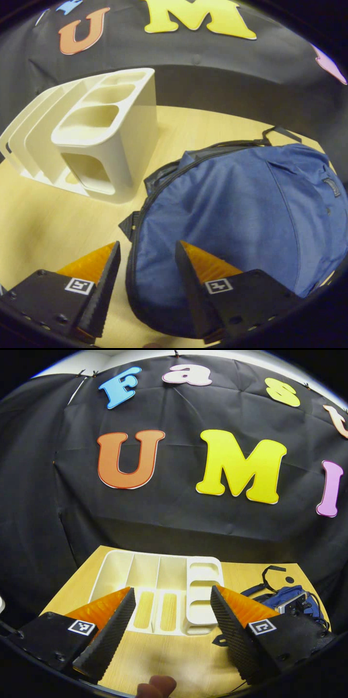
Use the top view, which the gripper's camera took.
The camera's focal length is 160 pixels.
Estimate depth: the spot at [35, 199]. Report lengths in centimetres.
Around 27.2 centimetres.

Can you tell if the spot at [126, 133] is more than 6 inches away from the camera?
Yes.

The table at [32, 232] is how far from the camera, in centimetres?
It's about 21.4 centimetres away.

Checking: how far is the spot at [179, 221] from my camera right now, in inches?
The spot at [179, 221] sits about 8.3 inches away.

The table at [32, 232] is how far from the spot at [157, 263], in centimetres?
I'd say 28.4 centimetres.

